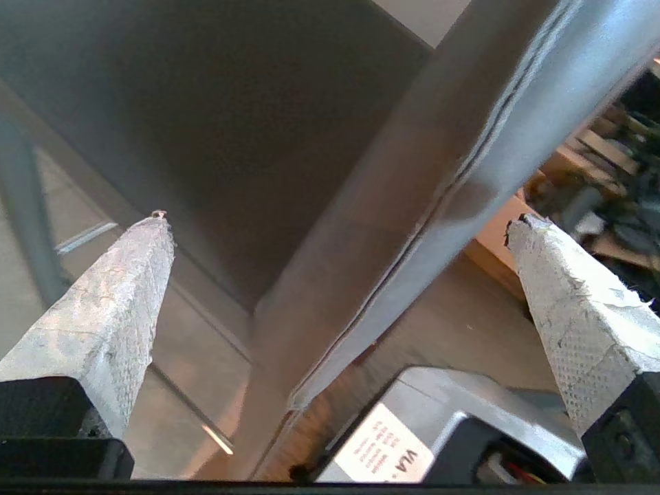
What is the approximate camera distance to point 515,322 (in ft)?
3.701

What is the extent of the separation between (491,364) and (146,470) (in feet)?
2.478

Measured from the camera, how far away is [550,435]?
0.616m

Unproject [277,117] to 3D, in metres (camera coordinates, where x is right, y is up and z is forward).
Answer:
(-0.044, 0.109, 0.372)

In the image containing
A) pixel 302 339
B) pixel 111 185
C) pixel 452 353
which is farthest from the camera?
pixel 452 353

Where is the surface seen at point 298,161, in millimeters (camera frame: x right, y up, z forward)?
(-26, 67, 351)

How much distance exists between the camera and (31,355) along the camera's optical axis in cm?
7.8

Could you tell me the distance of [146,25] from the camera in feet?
1.274

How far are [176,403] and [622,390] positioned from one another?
77.3 cm

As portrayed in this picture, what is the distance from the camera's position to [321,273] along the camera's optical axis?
0.190m

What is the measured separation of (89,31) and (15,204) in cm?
22.0

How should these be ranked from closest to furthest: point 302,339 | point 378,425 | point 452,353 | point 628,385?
point 628,385 → point 302,339 → point 378,425 → point 452,353

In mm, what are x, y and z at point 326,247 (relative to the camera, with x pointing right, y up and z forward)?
(-2, 0, 184)

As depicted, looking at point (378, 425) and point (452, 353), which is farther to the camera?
point (452, 353)

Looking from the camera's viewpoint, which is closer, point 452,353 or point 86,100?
point 86,100

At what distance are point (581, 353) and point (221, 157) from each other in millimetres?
283

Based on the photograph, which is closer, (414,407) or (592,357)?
(592,357)

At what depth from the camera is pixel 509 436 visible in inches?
23.72

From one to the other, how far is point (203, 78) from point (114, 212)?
0.501ft

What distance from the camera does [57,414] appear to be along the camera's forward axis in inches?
2.68

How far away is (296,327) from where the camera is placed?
21.5 centimetres

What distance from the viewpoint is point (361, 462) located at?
52.2 centimetres

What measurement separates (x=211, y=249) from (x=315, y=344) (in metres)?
0.110
